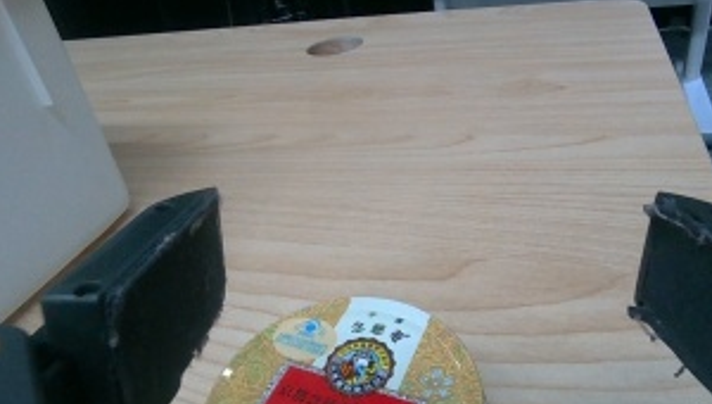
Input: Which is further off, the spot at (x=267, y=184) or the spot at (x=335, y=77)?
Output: spot at (x=335, y=77)
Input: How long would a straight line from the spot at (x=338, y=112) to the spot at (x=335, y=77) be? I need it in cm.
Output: 6.4
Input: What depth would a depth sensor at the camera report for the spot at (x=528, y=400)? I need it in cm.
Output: 14.1
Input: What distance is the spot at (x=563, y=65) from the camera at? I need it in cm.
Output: 32.7
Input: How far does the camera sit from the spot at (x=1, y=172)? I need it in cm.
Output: 19.6
